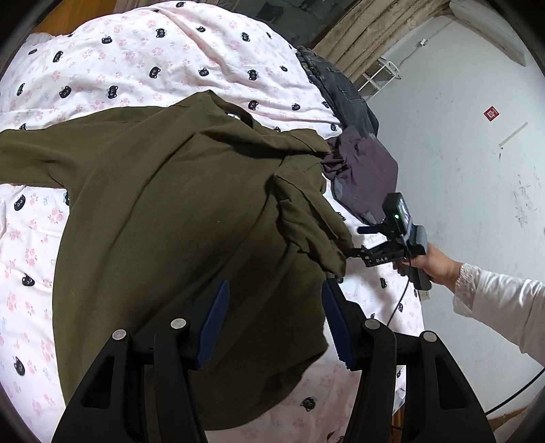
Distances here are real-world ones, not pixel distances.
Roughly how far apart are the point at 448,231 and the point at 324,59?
48.54 inches

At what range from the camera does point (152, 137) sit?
31.7 centimetres

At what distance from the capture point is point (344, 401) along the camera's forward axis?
28.4cm

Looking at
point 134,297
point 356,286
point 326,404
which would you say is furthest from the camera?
point 356,286

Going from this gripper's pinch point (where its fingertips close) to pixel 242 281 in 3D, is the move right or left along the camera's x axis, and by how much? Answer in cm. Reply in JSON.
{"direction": "left", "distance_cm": 4.6}

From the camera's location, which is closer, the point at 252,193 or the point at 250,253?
the point at 250,253

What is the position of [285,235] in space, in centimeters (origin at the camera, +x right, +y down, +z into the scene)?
(2.2, 1.2, 37.1)

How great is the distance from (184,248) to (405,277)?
647 millimetres

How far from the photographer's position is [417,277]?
1.153ft

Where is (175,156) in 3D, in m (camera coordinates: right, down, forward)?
(-0.180, -0.132, 0.335)

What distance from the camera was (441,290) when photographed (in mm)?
1007

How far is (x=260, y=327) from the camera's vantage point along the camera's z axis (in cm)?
27.4

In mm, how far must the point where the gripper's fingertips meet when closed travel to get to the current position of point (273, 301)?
185

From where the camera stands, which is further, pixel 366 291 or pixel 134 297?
pixel 366 291

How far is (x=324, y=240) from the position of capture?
38.0cm

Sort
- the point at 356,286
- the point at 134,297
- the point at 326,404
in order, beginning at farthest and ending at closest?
the point at 356,286 → the point at 326,404 → the point at 134,297

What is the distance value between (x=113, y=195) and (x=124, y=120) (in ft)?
0.658

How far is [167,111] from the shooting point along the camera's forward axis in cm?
35.1

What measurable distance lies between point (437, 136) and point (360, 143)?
1089mm

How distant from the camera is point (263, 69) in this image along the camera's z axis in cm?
46.1

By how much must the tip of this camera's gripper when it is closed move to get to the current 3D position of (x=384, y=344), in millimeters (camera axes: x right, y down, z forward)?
(43, 10, -67)

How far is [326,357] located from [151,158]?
47.6 cm

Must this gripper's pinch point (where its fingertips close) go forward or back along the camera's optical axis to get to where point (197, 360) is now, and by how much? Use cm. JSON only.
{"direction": "back", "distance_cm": 6.7}

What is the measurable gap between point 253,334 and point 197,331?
0.719 feet

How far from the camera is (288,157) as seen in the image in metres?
0.446

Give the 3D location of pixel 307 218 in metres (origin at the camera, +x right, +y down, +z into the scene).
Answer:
(0.059, -0.018, 0.362)

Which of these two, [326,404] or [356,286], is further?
[356,286]
